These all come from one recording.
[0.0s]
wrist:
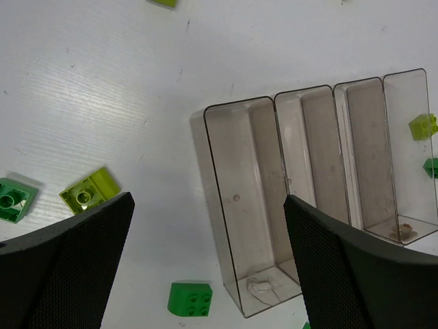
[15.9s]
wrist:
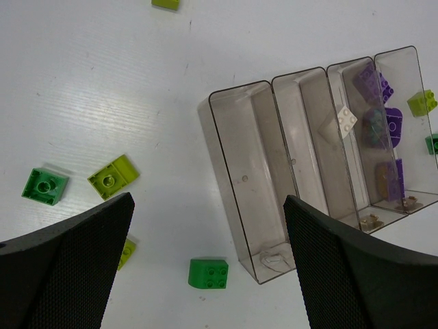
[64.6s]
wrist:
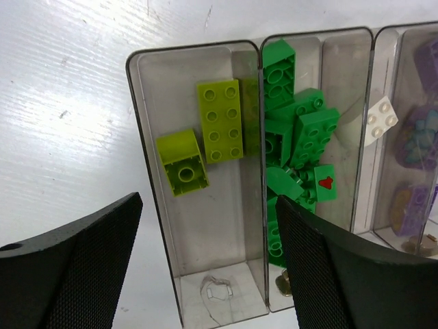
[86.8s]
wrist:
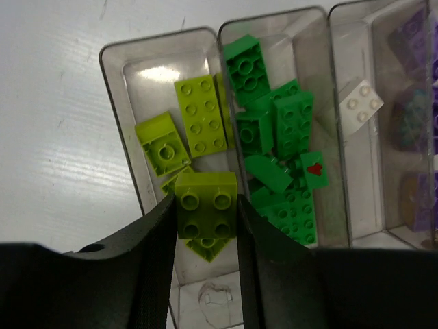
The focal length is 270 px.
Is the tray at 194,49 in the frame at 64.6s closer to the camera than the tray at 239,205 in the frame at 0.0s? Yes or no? yes
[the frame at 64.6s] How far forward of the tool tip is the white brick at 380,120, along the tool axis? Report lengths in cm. around 10.7 centimeters
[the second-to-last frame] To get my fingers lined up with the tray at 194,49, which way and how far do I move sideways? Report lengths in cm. left 1.4 centimeters
